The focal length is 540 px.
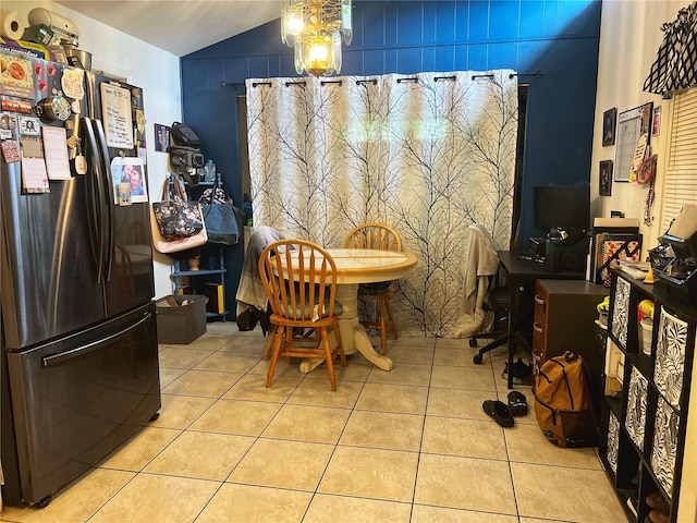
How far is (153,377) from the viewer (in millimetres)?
2801

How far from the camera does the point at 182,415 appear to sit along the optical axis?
2932mm

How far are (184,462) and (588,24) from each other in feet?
12.7

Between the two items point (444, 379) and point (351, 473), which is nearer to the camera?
point (351, 473)

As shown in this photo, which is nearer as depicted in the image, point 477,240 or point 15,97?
point 15,97

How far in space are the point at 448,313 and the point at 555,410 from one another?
5.96 feet

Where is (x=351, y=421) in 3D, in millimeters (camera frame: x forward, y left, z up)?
(2859, -14, -840)

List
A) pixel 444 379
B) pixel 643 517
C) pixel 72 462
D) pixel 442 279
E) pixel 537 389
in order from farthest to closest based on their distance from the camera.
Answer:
1. pixel 442 279
2. pixel 444 379
3. pixel 537 389
4. pixel 72 462
5. pixel 643 517

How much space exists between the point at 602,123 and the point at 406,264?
1709 mm

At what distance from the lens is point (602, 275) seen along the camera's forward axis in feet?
9.36

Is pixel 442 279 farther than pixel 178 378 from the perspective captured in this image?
Yes

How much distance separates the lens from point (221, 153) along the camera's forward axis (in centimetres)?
463

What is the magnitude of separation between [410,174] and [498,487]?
251 cm

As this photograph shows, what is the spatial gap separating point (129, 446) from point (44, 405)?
631mm

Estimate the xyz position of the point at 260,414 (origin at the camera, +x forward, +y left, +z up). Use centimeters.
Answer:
(294, 47, -83)

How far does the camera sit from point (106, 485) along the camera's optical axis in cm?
228

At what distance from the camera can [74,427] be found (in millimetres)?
2242

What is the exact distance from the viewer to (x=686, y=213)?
5.89 feet

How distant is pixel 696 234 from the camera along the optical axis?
5.59ft

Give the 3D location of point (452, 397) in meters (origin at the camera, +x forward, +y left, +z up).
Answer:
(3.15, -0.60, -0.79)

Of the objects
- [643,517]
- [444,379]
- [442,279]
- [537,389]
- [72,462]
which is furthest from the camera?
[442,279]

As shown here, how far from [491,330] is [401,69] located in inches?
84.4

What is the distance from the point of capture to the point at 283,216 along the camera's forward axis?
4.42 metres
